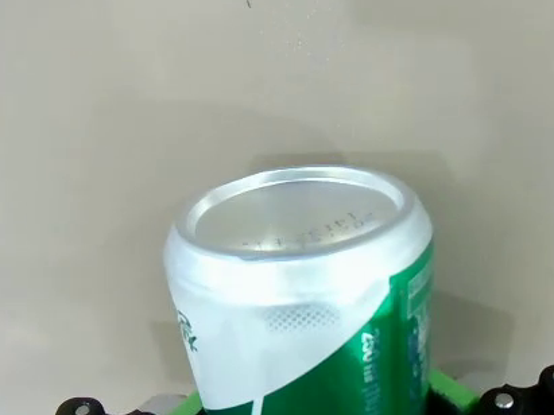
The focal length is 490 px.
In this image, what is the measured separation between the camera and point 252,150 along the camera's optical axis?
121 millimetres

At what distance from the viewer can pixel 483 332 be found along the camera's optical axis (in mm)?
127

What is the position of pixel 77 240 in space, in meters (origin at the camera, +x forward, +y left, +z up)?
(0.148, 0.065, -0.010)

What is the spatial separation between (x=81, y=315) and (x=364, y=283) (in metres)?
0.12

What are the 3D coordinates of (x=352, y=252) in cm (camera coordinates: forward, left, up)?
(8.0, -1.3, -0.8)

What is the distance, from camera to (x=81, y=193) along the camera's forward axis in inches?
5.51

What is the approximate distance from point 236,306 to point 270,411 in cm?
2.3

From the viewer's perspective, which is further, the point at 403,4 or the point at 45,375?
the point at 45,375

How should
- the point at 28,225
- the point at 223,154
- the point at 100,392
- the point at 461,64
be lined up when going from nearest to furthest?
the point at 461,64, the point at 223,154, the point at 28,225, the point at 100,392

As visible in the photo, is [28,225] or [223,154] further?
[28,225]

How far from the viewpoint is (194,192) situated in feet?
0.43

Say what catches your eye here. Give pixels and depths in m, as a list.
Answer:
- can (302,324): 0.080 m

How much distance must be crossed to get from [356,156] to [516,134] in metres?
0.04

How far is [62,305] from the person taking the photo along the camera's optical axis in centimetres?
16.2

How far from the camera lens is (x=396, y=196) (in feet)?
0.32

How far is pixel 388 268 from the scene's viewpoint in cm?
8.2

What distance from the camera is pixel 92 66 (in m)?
0.12
